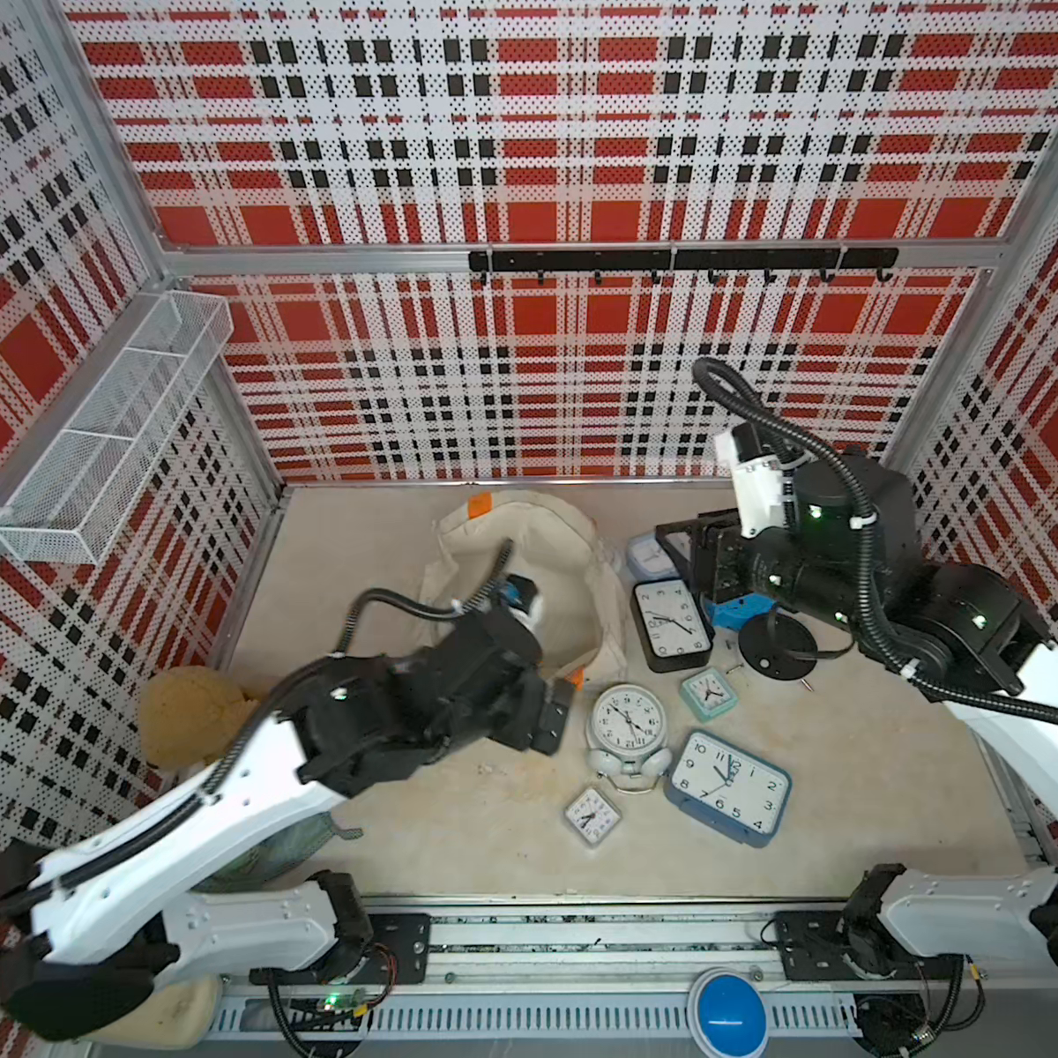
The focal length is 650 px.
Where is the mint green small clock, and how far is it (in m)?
(709, 694), 0.932 m
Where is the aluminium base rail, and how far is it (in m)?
(505, 972), 0.736 m
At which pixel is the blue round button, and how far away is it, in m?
(726, 1006), 0.686 m
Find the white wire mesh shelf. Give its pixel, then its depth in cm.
(72, 506), 69.4 cm
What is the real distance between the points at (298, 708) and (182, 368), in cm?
56.7
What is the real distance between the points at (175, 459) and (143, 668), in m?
0.311
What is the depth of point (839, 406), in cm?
115.0
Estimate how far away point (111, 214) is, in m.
0.839
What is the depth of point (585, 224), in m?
0.893
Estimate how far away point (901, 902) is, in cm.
61.3
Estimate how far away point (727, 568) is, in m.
0.526
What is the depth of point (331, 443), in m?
1.200
